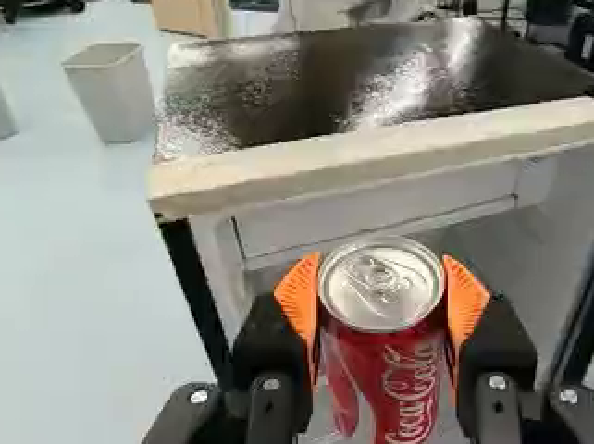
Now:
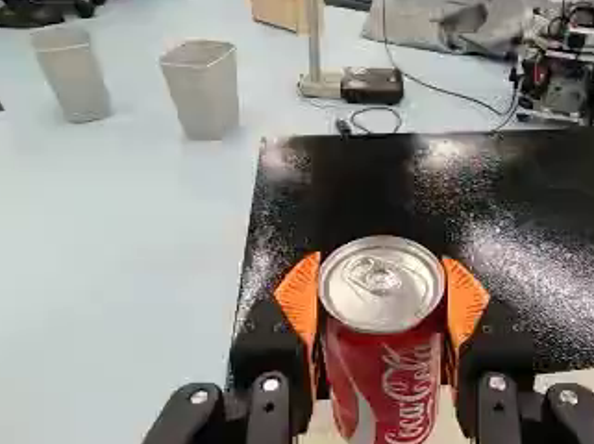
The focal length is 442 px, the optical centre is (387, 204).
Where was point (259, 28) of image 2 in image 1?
[167, 37]
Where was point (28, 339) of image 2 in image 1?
out of view
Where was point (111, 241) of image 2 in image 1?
[37, 244]
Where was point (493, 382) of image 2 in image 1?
on the gripper
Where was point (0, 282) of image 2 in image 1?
out of view
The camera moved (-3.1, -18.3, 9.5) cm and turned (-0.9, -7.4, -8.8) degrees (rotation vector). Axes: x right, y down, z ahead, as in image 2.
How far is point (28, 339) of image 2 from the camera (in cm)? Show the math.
In image 1: out of view, so can't triangulate
Depth by eye ≈ 119.8 cm
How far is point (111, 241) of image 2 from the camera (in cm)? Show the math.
In image 1: (37, 244)
Lens distortion: small
Without the rotation = (37, 244) rotated by (0.9, 7.4, 8.8) degrees = (120, 189)
Shift in y = 189 − 241 = -52 px
Pixels from centre = 189 − 204 = -15 px
Depth = (focal length × move down − pixels from centre × move ahead) ÷ shift = (442 × (-18.3) − (-15) × 9.5) ÷ (-52) = (-8088.6 − (-142.5)) ÷ (-52) = -7946.1 ÷ (-52) = 152.8 cm
